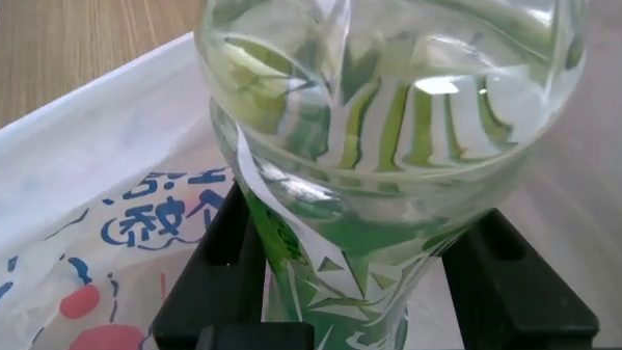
range to point <193, 210>: 7.7 inches
point <124, 258> distance to camera: 7.4 inches
point <440, 298> ↔ point <168, 254> distance: 6.1 inches
point <15, 25> depth from viewpoint: 13.6 inches
camera range to point <440, 298>: 7.6 inches
point <168, 254> distance to camera: 7.6 inches
